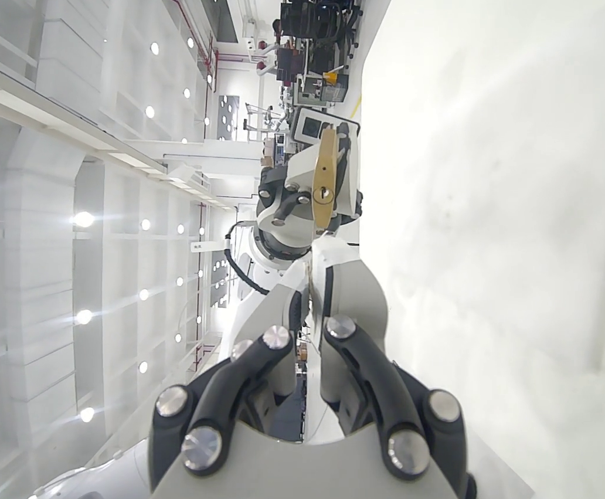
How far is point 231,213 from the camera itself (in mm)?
6398

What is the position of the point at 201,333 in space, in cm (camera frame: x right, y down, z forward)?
(-220.6, 184.3, 609.7)

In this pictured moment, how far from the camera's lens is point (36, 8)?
2452mm

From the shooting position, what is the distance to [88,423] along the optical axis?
3566mm

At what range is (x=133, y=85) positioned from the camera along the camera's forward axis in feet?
13.56

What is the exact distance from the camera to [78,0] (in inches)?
111.33

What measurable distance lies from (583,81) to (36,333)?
4.32 meters

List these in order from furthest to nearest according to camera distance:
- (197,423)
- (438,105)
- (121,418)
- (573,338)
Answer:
1. (121,418)
2. (438,105)
3. (573,338)
4. (197,423)

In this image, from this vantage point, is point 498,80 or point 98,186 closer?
point 498,80

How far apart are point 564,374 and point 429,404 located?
0.17 meters

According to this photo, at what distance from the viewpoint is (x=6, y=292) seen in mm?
2555

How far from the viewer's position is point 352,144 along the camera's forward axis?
0.604 ft

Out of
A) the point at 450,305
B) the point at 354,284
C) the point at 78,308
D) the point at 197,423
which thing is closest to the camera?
the point at 197,423

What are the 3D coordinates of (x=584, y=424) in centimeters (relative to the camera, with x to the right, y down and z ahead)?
(16.5, 10.2, 14.8)

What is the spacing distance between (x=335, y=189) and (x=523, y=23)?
0.20 m

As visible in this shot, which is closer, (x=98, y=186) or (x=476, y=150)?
(x=476, y=150)

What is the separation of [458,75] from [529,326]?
0.25 m

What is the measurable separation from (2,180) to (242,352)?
3827mm

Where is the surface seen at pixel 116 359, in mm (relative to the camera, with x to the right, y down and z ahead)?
(-2873, 1706, 4126)

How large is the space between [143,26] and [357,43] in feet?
10.75

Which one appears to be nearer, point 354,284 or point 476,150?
point 354,284

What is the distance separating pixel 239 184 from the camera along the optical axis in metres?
6.05

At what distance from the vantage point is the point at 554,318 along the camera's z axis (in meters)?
0.17
